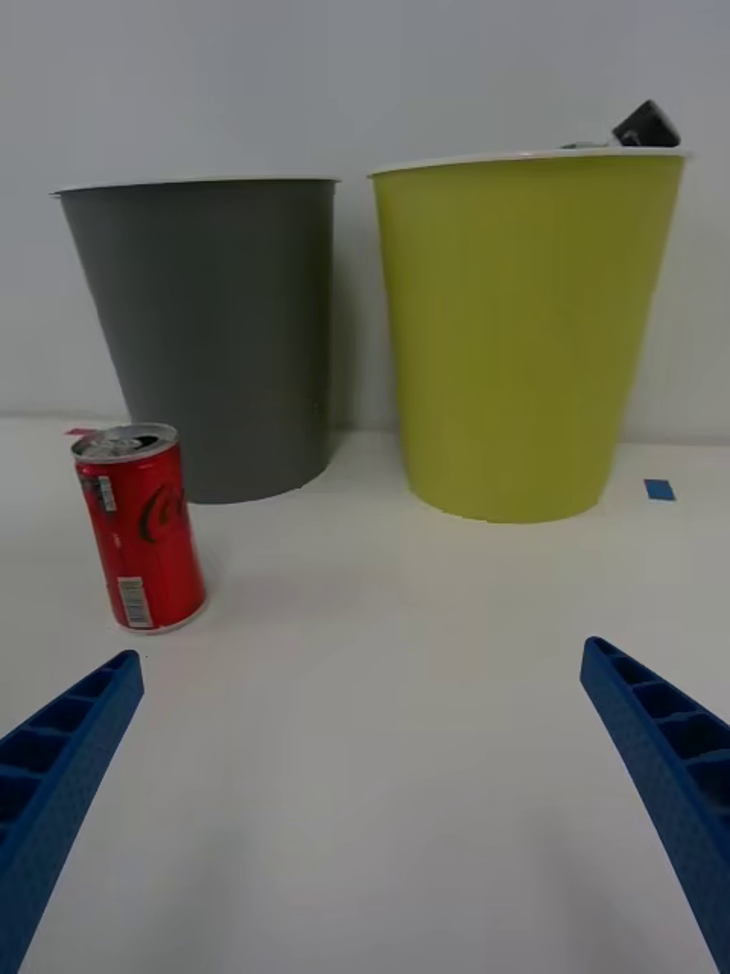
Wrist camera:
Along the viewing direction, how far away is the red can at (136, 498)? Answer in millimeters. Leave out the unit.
287

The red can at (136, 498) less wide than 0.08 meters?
yes

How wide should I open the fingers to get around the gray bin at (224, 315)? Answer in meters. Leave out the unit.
0.163

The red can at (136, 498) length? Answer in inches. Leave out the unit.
4.4

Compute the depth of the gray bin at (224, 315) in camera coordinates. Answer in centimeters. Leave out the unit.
40.2

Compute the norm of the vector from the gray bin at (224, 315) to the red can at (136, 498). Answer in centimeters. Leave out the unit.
16.8

